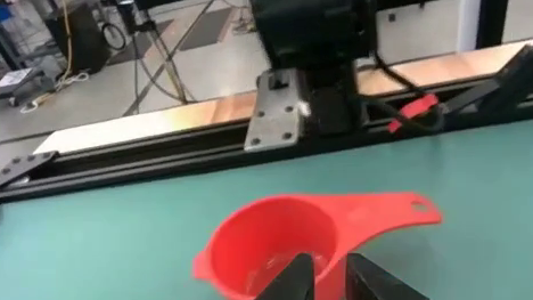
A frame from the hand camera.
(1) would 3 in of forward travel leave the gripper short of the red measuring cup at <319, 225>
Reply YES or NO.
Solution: YES
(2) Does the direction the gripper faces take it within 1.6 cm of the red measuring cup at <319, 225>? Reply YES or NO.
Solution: NO
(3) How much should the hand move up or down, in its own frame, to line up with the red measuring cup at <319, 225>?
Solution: down 1.3 in
